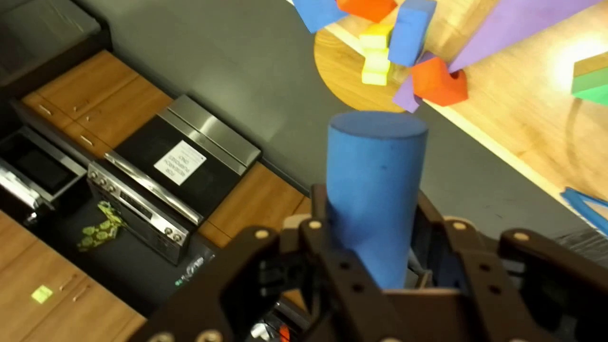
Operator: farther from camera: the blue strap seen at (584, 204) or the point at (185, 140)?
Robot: the point at (185, 140)
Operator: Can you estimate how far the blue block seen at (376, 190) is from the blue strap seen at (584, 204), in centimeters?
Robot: 35.4 cm
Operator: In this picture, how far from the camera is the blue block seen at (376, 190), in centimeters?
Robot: 13.0 cm
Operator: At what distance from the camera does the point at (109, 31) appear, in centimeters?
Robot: 269.4 cm
